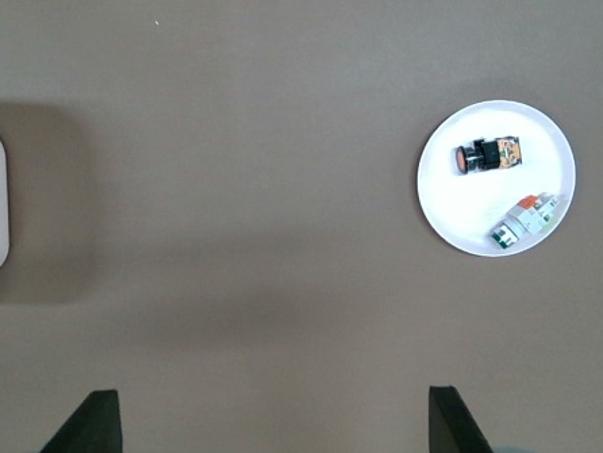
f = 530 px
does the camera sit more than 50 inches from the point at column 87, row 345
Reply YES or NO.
NO
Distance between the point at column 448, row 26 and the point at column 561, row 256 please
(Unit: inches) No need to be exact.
12 inches
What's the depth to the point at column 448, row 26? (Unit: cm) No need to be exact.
60 centimeters
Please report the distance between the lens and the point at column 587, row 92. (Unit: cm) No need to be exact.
61 centimeters
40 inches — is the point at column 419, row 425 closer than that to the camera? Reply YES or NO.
YES
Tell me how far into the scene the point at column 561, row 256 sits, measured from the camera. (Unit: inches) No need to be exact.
25 inches
